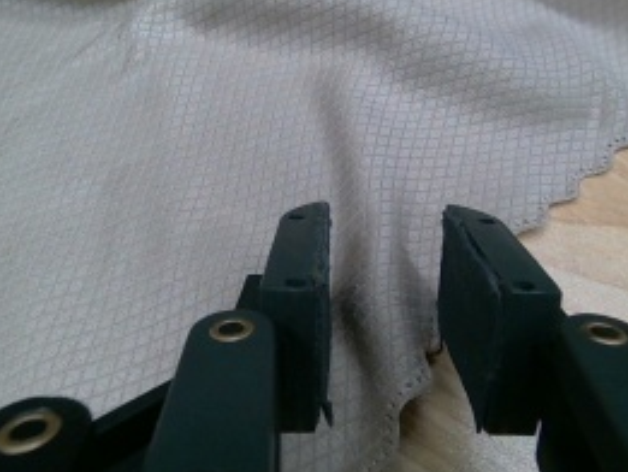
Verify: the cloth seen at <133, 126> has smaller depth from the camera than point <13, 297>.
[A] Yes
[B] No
B
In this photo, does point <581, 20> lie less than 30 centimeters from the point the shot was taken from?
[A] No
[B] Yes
B
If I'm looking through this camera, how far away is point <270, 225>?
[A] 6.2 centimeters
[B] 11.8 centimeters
B
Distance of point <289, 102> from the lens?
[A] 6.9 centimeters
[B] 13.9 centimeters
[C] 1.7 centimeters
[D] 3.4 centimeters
B
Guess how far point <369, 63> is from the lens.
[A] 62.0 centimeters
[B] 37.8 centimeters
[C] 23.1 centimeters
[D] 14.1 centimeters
D
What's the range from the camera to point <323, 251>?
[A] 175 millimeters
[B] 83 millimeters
B
